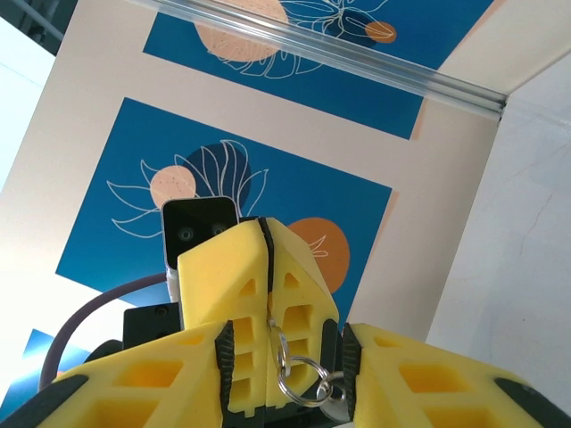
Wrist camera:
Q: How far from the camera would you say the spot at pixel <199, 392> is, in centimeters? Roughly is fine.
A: About 6 cm
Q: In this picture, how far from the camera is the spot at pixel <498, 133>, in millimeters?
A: About 624 mm
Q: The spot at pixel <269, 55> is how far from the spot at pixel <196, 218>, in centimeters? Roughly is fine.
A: About 65 cm
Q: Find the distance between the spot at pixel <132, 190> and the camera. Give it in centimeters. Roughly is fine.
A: About 75 cm
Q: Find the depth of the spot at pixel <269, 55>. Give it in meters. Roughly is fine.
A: About 0.75 m
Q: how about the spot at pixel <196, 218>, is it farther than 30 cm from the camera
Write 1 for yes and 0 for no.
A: 0
